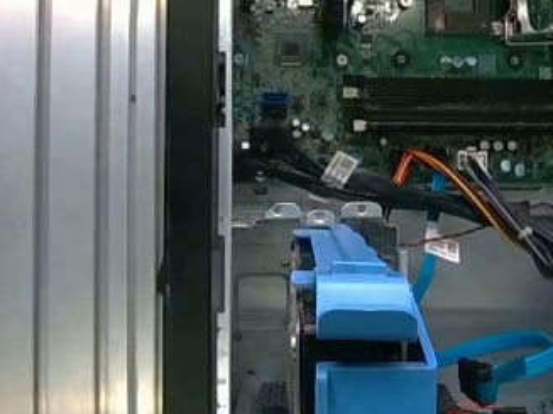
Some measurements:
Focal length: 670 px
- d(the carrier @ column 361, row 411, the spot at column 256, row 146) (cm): 32
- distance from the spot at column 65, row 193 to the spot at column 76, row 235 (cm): 3
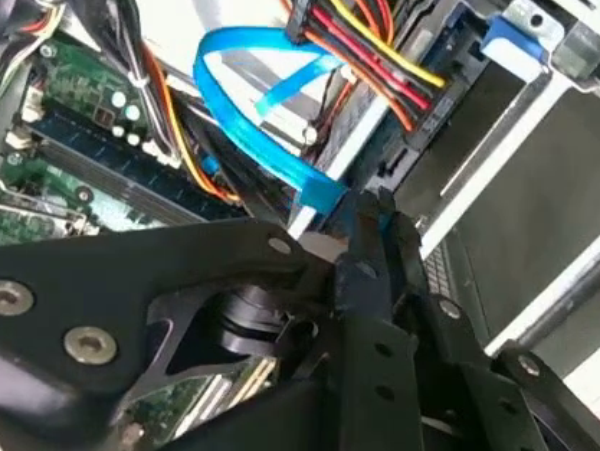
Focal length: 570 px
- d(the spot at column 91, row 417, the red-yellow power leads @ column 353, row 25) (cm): 13
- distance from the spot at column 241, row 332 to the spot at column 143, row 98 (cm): 18
